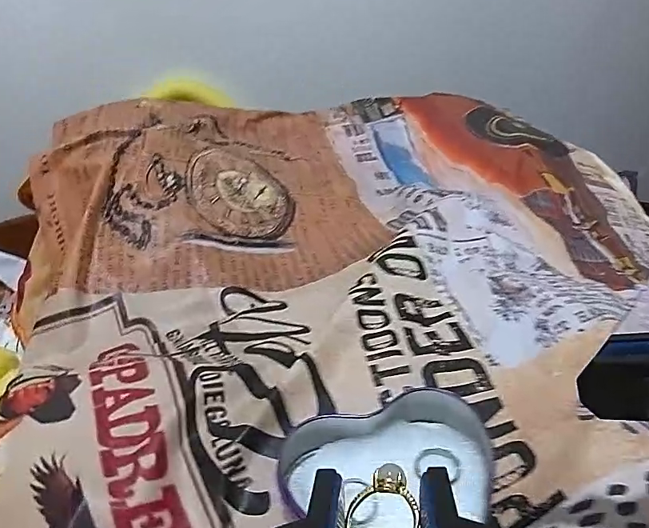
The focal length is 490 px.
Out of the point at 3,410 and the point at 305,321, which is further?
the point at 305,321

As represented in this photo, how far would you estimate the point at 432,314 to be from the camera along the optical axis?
0.332 meters

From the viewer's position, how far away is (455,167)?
25.98 inches

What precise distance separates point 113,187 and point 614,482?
0.484 m

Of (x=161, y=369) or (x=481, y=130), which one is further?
(x=481, y=130)

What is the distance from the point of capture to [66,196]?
18.41 inches

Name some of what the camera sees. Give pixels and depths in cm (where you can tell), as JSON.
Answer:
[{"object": "printed bedspread", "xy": [462, 294], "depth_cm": 35.1}, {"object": "gold ring", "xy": [380, 514]}]

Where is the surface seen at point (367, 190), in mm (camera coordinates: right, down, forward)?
(53, -95, 629)

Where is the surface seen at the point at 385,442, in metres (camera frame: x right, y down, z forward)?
(0.029, 0.086, 0.225)

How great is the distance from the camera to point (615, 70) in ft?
4.890

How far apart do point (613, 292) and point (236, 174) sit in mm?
411

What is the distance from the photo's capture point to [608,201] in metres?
0.574

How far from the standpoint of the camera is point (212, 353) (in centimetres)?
32.9

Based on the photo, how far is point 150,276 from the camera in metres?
0.439

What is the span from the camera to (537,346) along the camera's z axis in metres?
0.290

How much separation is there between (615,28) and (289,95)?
1165 mm

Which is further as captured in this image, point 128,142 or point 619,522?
point 128,142

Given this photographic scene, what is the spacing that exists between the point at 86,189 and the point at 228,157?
6.79 inches
